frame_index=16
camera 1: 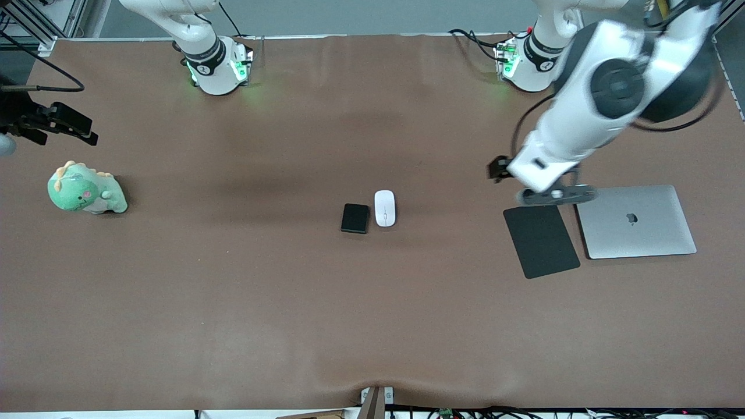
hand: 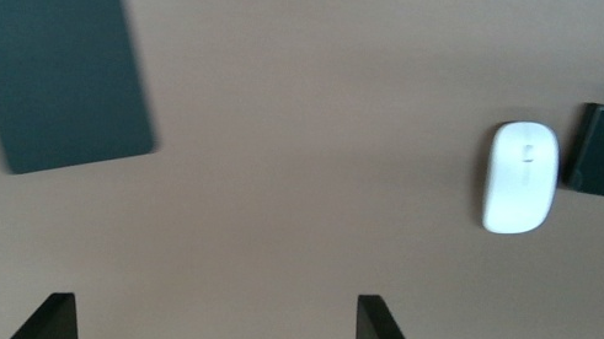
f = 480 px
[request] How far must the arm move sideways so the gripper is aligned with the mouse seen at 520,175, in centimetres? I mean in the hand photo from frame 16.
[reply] Right by 26.7 cm.
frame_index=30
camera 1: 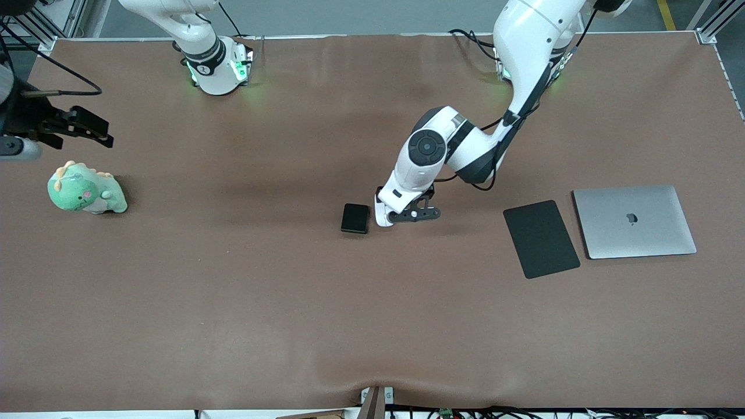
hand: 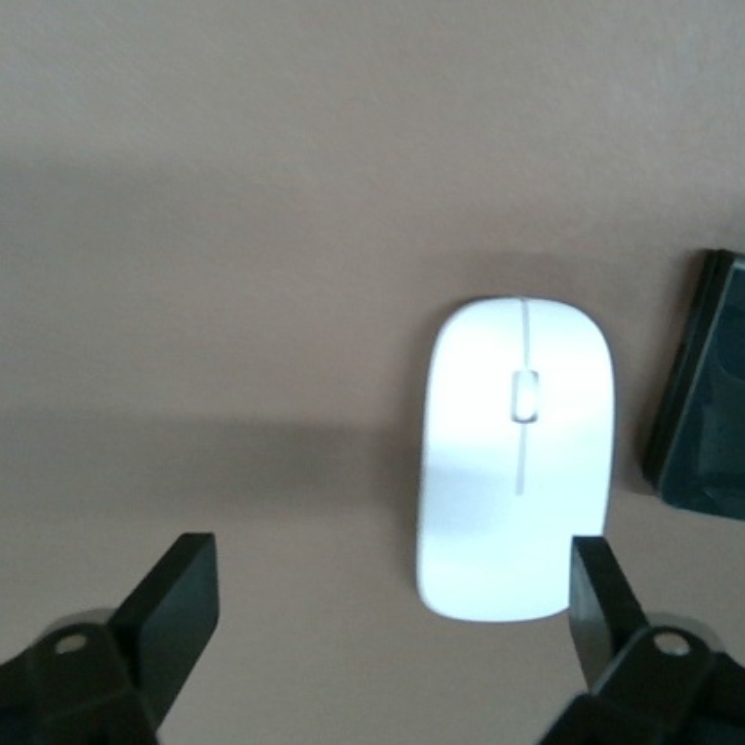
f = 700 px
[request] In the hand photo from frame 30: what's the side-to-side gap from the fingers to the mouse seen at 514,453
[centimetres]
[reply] Right by 3.3 cm.
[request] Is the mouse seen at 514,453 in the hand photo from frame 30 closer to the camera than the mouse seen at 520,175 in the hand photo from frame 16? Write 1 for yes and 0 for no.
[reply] 1
